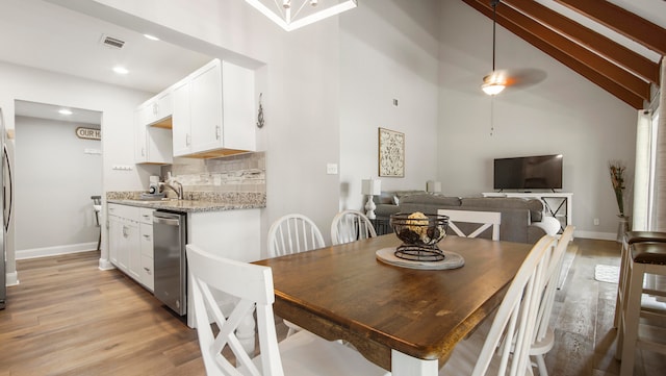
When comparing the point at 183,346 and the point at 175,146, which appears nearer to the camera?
the point at 183,346

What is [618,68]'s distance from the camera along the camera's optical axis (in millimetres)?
4246

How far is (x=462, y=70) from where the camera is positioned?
6699 mm

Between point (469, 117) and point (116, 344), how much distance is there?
6.97 meters

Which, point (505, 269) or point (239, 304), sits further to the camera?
point (505, 269)

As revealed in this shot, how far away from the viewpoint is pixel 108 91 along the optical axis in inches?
166

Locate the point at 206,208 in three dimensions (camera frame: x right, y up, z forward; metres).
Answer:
(-0.98, -0.16, 2.34)

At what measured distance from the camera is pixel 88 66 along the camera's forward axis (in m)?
3.65

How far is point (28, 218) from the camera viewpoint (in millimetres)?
4711

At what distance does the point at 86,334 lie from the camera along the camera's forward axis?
2232mm

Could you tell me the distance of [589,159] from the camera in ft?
18.1

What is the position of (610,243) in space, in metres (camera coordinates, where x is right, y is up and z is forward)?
(4.64, -0.92, 5.06)

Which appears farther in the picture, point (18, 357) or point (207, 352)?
point (18, 357)

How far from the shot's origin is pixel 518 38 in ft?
19.9

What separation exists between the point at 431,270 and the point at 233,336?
0.77 metres

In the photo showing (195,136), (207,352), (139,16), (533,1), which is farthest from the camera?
(533,1)

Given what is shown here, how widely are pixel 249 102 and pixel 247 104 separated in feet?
0.10

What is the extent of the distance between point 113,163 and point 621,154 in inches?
320

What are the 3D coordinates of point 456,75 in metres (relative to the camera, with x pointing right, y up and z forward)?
(2.76, 2.52, 6.77)

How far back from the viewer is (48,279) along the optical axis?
356 cm

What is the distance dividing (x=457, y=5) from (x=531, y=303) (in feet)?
25.3

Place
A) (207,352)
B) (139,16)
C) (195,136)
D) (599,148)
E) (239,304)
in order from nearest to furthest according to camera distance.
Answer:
(239,304), (207,352), (139,16), (195,136), (599,148)

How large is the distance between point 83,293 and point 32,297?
428mm
